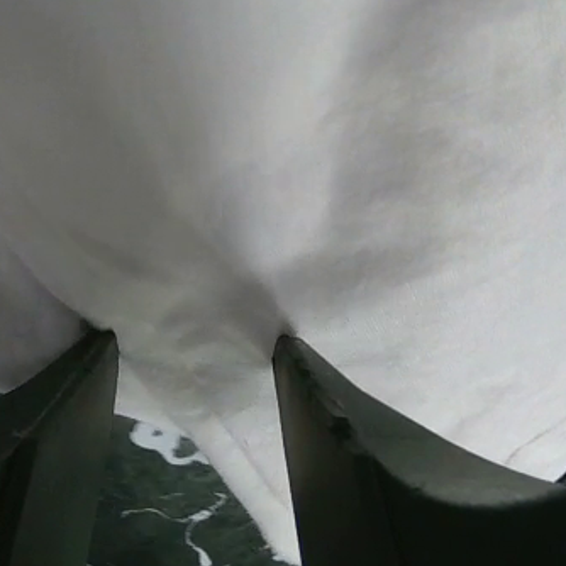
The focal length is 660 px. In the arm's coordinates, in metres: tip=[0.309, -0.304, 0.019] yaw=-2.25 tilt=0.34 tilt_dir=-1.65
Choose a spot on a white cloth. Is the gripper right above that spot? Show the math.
White cloth: at (388, 104)
Spot straight below the gripper: (188, 347)
Offset right in the picture ~ 0.042 m
Offset up in the picture ~ 0.052 m
Picture right, in the arm's axes = (cos(yaw), sin(yaw)) = (cos(-2.25), sin(-2.25)) = (-0.628, -0.778)
Picture up, in the arm's axes = (-sin(yaw), cos(yaw)) = (0.778, -0.628)
Move = offset right * picture right + offset up * picture up = 0.042 * (-0.628, -0.778) + 0.052 * (0.778, -0.628) = (0.014, -0.065) m
Target = tip + move = (0.309, -0.304) + (0.014, -0.065) = (0.323, -0.369) m
Distance to move = sqrt(0.014**2 + (-0.065)**2) = 0.066 m
Lined up (within 0.02 m)? 0.066 >= 0.02, so no
